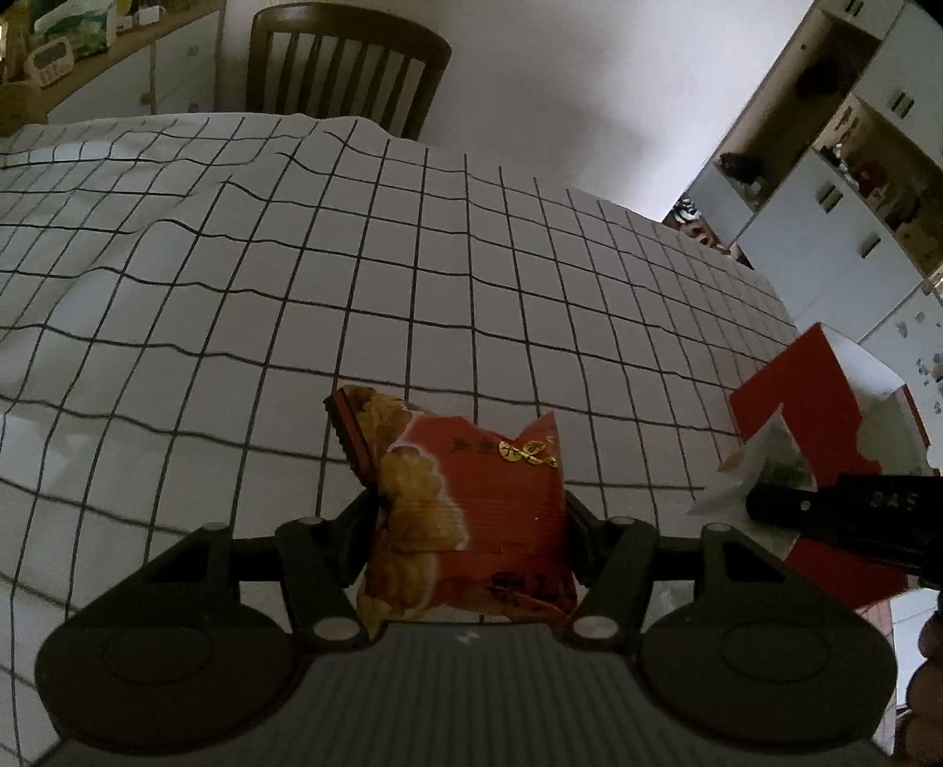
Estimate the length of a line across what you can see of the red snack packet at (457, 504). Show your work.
Physical span ≈ 5.2 cm
Opposite edges: (381, 509), (564, 498)
Apparent span = √((564 - 381)² + (509 - 498)²) = 183 px
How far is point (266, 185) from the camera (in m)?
0.278
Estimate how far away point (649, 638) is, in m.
0.054
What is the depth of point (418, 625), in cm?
6.1
